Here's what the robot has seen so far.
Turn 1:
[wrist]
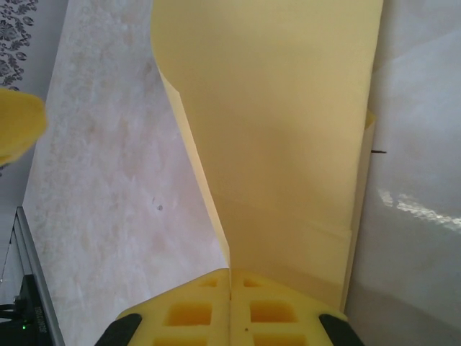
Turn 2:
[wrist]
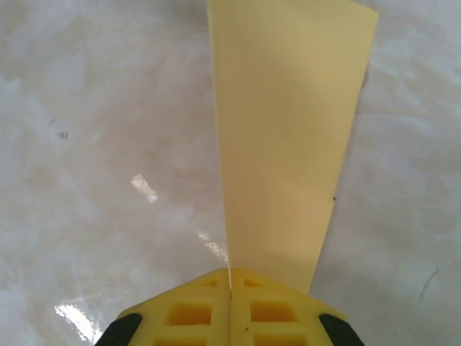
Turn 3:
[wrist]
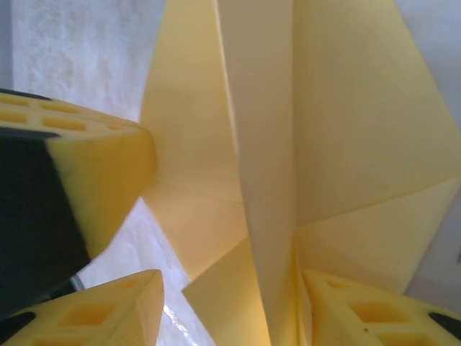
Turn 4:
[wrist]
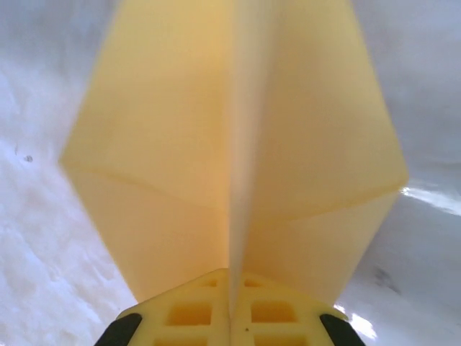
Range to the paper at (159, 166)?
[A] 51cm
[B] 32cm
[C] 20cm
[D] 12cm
D

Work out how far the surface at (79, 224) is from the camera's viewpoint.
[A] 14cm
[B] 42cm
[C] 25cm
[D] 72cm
A

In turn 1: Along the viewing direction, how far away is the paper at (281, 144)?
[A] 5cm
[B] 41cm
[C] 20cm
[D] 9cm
D

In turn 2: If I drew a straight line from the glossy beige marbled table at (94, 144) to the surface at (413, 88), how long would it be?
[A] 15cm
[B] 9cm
A

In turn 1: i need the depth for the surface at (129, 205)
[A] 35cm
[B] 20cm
B

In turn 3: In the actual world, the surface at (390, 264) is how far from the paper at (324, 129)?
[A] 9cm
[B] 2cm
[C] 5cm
C

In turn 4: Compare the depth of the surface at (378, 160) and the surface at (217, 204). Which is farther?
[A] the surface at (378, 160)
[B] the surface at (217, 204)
B

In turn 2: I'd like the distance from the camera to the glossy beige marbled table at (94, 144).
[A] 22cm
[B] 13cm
B

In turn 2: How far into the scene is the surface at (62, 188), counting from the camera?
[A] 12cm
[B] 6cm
A

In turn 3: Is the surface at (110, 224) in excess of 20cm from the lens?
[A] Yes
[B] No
B

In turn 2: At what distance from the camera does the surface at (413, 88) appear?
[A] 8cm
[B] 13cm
B

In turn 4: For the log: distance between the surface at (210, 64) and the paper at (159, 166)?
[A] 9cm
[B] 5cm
B

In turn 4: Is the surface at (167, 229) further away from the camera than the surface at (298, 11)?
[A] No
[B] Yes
B

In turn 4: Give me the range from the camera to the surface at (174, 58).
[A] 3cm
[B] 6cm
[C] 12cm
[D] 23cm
C

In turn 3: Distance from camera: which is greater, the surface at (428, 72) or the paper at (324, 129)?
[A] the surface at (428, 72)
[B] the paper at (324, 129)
B

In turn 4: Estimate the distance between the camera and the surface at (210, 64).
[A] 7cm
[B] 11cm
B

